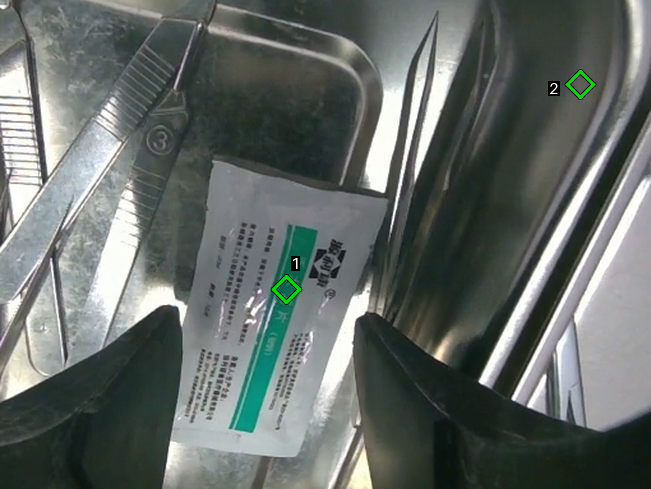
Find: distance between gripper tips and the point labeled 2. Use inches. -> 3.6 in
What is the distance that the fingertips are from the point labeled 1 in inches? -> 0.6 in
